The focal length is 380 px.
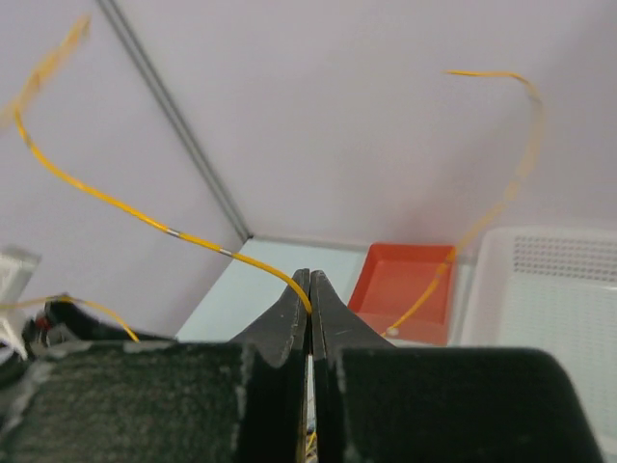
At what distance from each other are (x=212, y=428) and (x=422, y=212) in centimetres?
78.7

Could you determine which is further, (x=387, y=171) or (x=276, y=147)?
(x=276, y=147)

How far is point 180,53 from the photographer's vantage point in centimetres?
76.8

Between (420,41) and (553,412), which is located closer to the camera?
(553,412)

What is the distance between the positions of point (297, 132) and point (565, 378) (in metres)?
0.780

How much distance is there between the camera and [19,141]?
65.6 centimetres

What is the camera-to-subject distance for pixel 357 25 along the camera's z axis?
0.576m

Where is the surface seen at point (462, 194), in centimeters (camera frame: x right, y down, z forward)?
(28.0, -7.4, 70.4)

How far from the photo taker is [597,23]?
454 mm

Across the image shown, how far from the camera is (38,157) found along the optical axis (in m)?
0.678

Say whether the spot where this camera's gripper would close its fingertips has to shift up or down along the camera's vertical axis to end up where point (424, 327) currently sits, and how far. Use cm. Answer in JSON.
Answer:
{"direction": "down", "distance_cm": 14.3}

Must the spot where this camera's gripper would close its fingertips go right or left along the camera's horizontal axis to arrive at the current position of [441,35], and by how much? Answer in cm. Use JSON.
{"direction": "right", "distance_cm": 18.5}

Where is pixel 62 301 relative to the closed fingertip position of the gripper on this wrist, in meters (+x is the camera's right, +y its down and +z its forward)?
(-0.225, 0.044, 0.186)

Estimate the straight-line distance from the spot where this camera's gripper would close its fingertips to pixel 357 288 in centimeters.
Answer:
63.5

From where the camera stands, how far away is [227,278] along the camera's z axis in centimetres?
100.9

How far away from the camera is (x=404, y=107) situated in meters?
0.635

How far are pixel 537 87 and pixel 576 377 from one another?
1.412ft

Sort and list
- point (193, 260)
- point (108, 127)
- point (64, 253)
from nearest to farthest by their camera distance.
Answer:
point (64, 253), point (108, 127), point (193, 260)

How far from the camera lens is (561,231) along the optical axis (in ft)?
2.110

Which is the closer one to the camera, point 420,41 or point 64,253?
point 420,41

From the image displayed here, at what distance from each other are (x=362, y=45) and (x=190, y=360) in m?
0.646

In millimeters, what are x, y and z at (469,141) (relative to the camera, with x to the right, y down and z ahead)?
(260, -155, 626)

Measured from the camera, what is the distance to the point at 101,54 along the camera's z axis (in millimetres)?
755

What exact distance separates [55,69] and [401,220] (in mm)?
735

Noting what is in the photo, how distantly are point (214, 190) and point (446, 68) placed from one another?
0.671 meters

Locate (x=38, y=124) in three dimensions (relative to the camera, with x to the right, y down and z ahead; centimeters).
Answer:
(-49.8, -19.8, 67.6)

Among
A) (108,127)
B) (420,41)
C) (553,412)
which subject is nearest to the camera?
(553,412)
